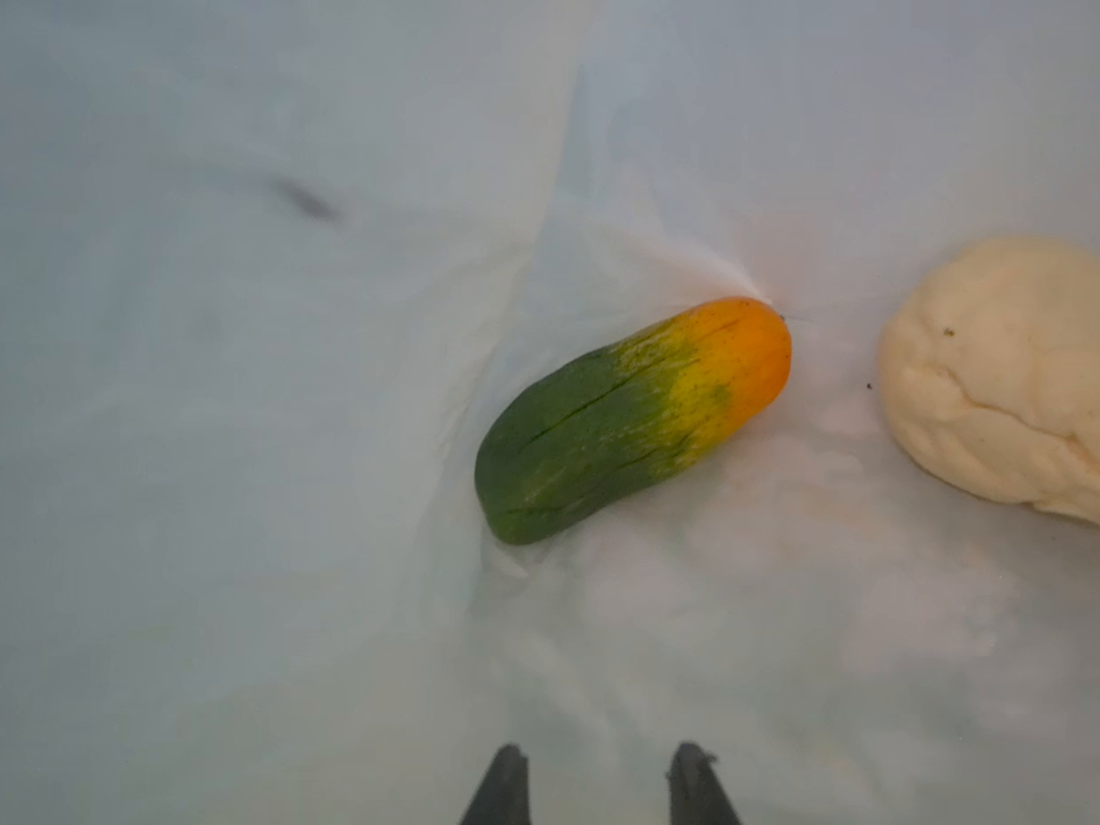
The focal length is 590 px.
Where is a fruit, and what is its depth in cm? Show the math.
Position in the image: (616, 421)
Endpoints: (477, 489), (789, 335)
Size in pixels = sqrt((789 - 477)^2 + (489 - 335)^2) = 348 px
Actual size ≈ 12.1 cm
Distance = focal length * actual size / size in pixels = 590 * 12.1 / 348 = 20.5 cm
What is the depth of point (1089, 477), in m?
0.17
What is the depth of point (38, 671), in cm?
22.3
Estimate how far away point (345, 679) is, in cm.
20.3
